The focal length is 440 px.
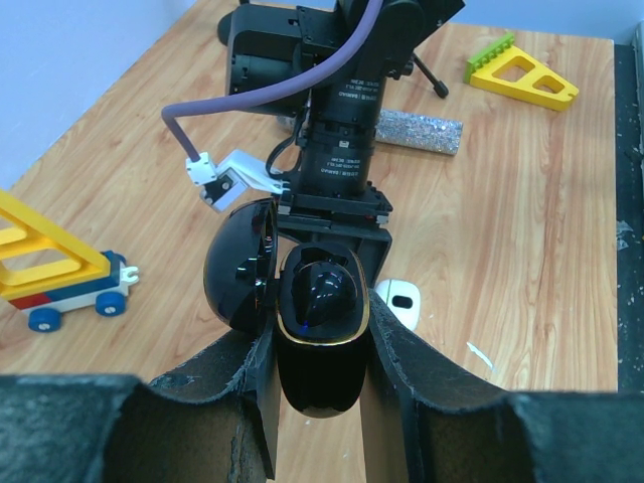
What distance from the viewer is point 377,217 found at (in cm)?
34.4

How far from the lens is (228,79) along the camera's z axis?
11.68 inches

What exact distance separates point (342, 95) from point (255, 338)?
0.805 feet

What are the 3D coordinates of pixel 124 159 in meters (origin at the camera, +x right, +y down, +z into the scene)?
(-0.258, -0.107, 0.571)

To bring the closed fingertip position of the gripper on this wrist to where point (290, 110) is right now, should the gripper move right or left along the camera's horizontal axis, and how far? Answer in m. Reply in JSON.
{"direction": "left", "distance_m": 0.024}

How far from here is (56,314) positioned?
424 millimetres

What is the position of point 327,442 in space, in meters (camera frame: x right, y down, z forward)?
(0.005, 0.163, 0.351)

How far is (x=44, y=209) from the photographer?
0.53 metres

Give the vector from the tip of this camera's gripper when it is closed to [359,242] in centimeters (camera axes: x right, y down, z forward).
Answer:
(3.0, -1.8, 20.7)

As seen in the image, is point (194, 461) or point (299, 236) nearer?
point (194, 461)

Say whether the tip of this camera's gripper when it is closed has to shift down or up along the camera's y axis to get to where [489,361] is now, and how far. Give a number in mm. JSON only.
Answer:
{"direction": "down", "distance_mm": 87}

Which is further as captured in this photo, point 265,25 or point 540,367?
point 540,367

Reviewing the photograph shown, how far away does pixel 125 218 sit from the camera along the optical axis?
0.51m

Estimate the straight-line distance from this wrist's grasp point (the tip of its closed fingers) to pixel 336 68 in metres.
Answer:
0.17

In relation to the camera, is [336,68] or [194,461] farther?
[336,68]

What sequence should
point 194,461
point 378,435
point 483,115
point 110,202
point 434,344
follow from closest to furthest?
point 194,461
point 378,435
point 434,344
point 110,202
point 483,115

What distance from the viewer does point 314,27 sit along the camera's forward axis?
294mm

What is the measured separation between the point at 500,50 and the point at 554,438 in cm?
68.5

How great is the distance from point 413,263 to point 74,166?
451 millimetres

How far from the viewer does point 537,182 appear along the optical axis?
49.1cm

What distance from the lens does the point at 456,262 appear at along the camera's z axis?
43.9 cm

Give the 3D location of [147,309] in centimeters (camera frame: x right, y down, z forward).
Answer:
(-17.5, 6.8, 43.7)

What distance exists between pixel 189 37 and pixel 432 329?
0.63 metres

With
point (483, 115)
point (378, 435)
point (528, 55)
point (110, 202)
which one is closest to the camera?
point (378, 435)

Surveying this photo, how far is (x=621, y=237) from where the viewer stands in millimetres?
458

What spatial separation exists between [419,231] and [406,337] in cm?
37.3

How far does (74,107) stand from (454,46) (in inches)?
22.20
